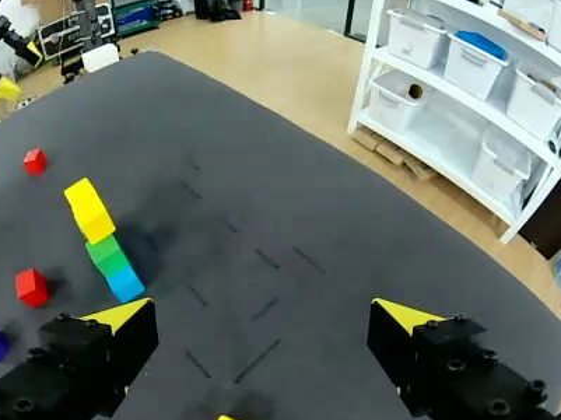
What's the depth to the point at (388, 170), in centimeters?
151.5 centimeters

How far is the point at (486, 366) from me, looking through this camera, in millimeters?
55 millimeters

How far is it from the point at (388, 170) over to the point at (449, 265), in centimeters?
127.6 centimeters

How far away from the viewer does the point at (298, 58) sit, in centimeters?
240.0 centimeters

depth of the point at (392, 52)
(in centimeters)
122.3 centimeters

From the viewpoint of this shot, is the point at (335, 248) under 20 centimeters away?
No

